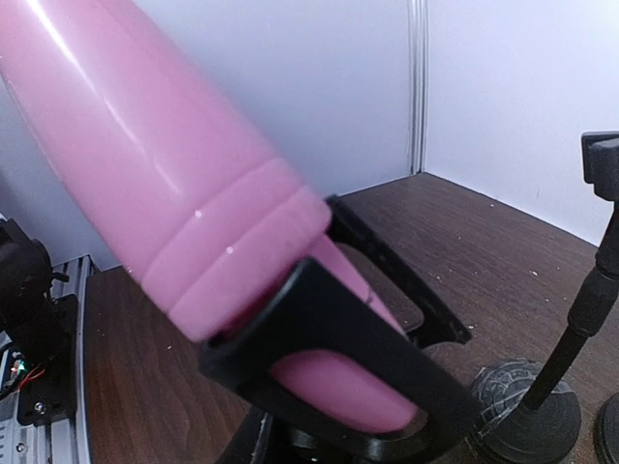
### Estimate depth: point (158, 362). I need it in metres.
0.280 meters

### distance camera point (111, 331)
I need it in metres.
0.317 meters

### Estimate the distance from the camera to point (515, 407). I need it in metres.
0.192 meters

### What distance is point (578, 124) from the camera at in metres?
0.407 meters

